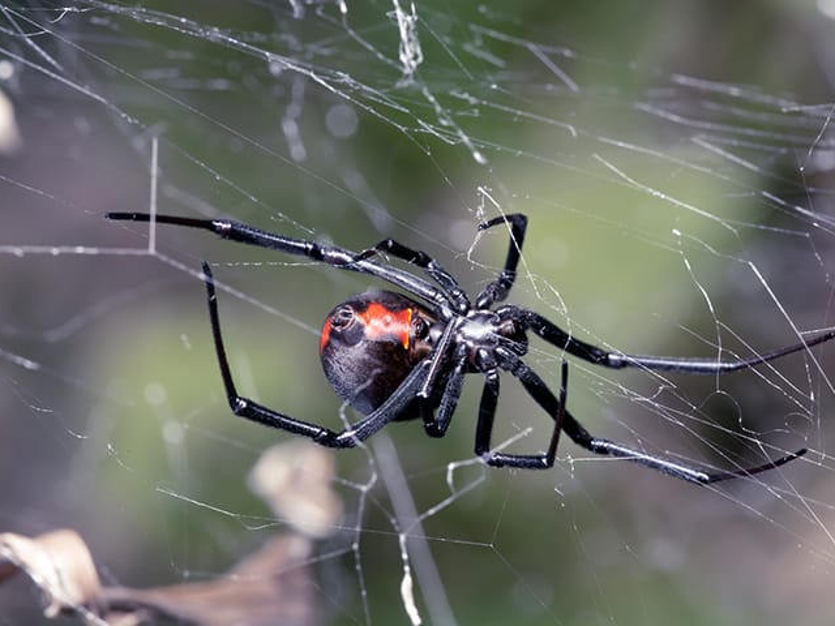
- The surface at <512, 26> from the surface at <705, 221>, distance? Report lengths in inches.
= 0.8
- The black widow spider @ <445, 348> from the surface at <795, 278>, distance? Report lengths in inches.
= 1.2
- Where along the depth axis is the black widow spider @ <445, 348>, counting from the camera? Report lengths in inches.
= 2.9
